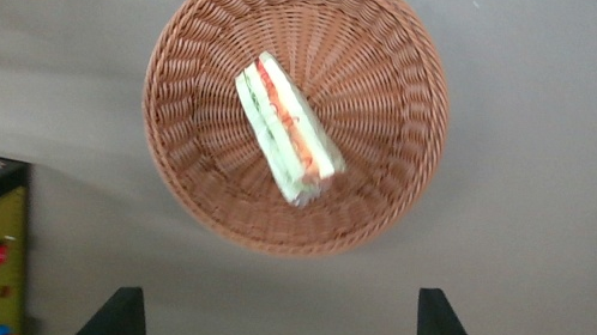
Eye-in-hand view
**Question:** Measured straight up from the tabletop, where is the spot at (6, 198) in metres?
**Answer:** 0.045

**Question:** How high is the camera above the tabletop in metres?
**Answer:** 0.492

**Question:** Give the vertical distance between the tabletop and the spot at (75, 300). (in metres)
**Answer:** 0.000

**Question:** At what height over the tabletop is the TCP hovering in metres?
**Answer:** 0.348

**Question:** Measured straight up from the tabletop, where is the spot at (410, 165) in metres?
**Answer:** 0.042

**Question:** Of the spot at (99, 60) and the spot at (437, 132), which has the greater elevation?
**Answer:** spot at (437, 132)

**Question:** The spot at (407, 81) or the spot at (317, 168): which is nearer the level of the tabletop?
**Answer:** spot at (407, 81)

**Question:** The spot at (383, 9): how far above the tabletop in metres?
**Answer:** 0.050

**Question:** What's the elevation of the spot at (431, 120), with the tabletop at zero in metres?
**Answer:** 0.054

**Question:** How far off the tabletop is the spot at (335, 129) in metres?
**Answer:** 0.016

